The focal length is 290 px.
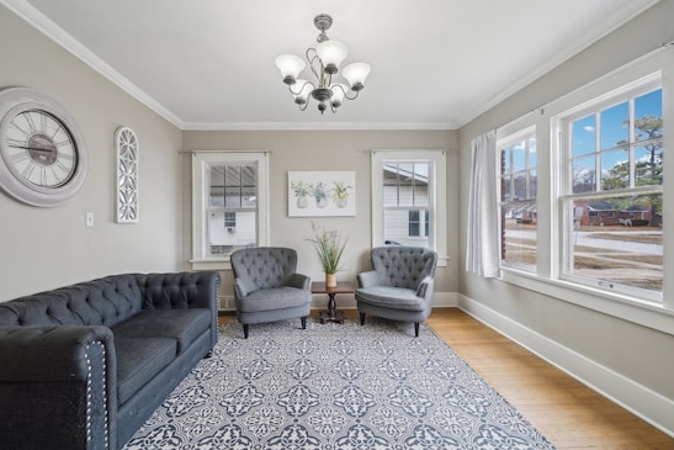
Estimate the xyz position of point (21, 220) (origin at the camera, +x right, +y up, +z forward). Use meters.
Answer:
(-2.02, 0.03, 1.73)

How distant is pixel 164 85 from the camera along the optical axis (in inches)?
111

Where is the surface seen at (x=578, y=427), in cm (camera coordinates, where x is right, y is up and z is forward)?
(145, -121, 186)

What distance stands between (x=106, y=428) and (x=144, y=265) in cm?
209

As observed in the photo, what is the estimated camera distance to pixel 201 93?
2994 mm

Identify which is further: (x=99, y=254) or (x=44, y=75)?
(x=99, y=254)

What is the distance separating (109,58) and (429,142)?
12.3 ft

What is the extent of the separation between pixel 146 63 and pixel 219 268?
254 centimetres

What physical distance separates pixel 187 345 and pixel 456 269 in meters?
3.52

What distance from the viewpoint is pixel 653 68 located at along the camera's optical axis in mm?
1848

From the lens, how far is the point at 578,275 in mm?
2557

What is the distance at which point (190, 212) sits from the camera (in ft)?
12.8

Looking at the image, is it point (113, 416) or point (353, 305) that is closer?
point (113, 416)

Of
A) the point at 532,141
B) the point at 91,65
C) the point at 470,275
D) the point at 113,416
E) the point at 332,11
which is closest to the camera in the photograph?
the point at 113,416

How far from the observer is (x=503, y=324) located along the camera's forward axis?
3.25 metres

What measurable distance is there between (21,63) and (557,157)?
13.4 ft

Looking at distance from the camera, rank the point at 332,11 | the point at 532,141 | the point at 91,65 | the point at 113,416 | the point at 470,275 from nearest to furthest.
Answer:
the point at 113,416 < the point at 332,11 < the point at 91,65 < the point at 532,141 < the point at 470,275

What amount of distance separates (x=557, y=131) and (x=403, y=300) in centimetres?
210

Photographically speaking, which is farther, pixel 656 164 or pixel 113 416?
pixel 656 164

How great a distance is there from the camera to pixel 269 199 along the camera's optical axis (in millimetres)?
3958

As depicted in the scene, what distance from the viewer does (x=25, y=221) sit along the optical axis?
1755mm

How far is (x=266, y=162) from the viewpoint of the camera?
155 inches

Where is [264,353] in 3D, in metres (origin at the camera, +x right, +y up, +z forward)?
(-0.70, -1.21, 2.72)
